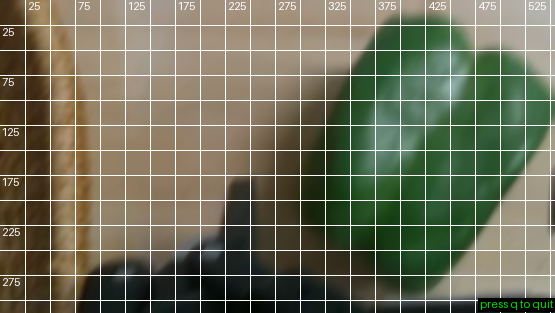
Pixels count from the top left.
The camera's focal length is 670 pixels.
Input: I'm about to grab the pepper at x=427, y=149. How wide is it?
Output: 6.1 centimeters.
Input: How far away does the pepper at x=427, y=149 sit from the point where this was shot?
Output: 21.0 centimeters.
